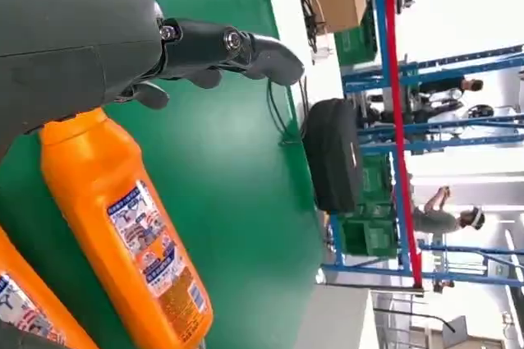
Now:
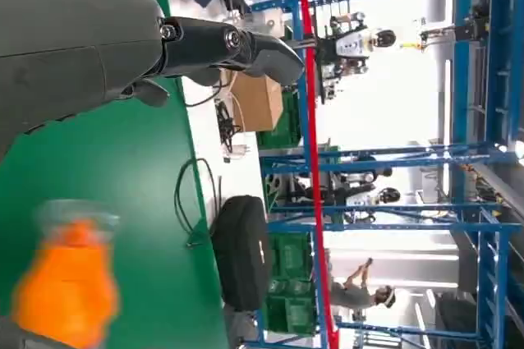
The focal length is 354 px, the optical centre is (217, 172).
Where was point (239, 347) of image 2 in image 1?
[319, 269]
